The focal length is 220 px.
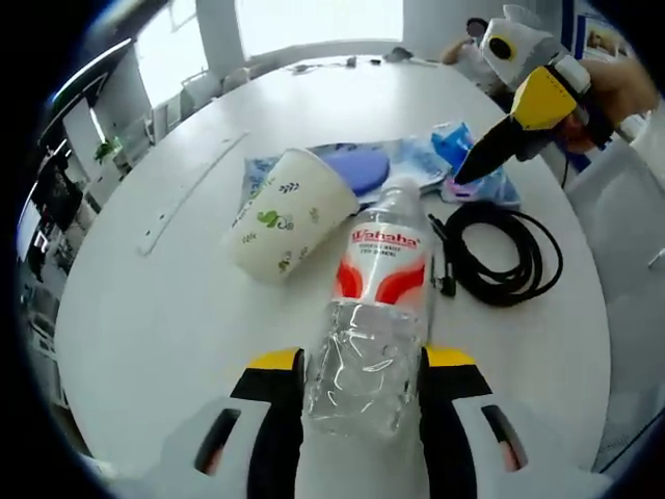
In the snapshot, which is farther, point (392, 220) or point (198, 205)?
point (198, 205)

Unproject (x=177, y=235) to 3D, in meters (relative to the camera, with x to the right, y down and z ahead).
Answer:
(-0.220, -0.026, 0.207)

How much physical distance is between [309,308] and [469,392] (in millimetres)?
120

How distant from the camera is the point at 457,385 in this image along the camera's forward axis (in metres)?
0.069

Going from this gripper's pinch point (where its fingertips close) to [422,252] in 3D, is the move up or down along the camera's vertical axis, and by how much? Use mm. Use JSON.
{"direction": "up", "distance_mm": 53}

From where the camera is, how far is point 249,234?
122 millimetres

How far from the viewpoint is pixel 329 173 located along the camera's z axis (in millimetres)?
122

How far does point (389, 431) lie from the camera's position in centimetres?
7.1

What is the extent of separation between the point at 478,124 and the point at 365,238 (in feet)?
1.345

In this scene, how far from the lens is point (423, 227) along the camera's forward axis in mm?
125

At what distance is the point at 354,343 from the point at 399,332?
2.0cm

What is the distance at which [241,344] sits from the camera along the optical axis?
139 millimetres

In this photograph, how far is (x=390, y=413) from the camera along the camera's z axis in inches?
2.93

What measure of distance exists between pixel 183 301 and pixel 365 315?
180 mm

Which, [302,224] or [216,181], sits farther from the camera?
[216,181]

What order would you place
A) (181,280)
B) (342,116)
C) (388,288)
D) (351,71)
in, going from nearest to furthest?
(388,288) → (181,280) → (342,116) → (351,71)

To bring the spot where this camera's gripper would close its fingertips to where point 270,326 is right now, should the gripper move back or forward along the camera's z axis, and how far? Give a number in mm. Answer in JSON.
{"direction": "forward", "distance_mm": 23}

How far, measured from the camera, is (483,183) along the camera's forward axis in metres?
0.184

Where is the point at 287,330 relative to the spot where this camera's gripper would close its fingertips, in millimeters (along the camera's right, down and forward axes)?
(-45, 2, 21)

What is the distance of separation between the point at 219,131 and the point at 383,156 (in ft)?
1.374

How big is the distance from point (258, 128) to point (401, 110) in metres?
0.281

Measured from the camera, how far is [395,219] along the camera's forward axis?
122 mm

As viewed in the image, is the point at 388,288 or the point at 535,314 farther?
the point at 535,314

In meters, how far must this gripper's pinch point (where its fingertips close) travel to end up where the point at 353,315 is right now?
0.037

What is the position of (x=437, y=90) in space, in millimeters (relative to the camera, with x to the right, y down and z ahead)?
(236, -471, 463)

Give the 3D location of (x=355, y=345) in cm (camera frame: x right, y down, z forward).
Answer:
(0.0, 3.8, 8.8)

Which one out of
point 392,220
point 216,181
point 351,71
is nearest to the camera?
point 392,220
